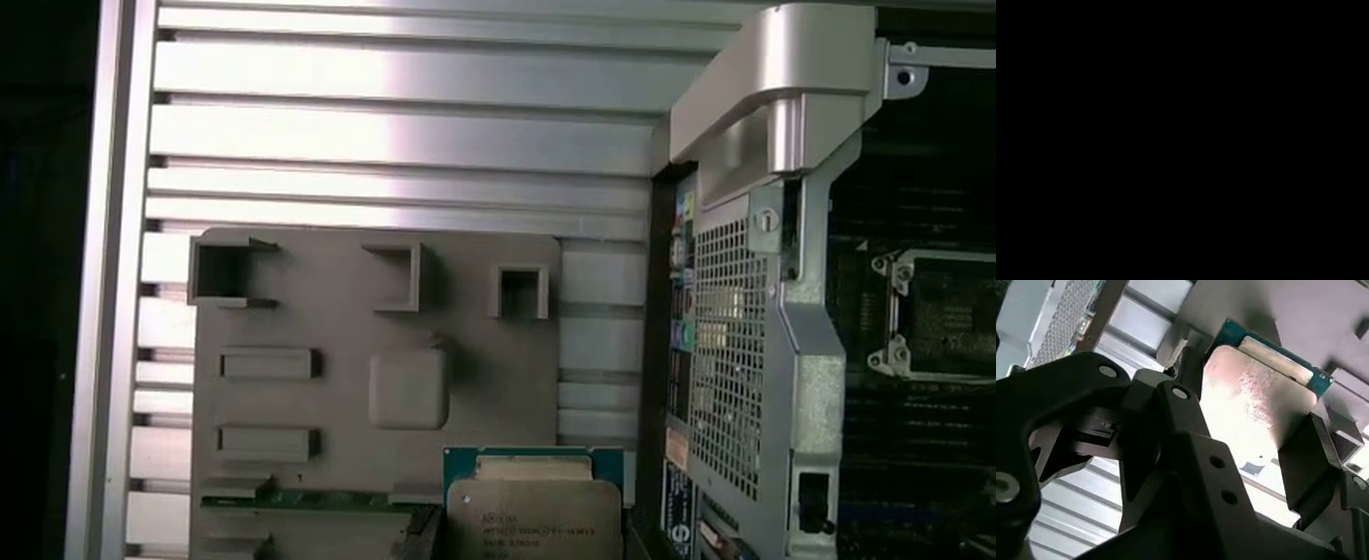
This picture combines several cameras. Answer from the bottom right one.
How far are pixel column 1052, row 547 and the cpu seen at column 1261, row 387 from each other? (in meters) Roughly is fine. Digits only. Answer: 0.47
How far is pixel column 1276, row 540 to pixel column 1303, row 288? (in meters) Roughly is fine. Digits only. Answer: 0.29
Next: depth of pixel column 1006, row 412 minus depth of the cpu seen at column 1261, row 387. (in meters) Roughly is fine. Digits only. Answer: -0.06
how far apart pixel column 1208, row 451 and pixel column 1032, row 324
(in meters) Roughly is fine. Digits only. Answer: 0.14
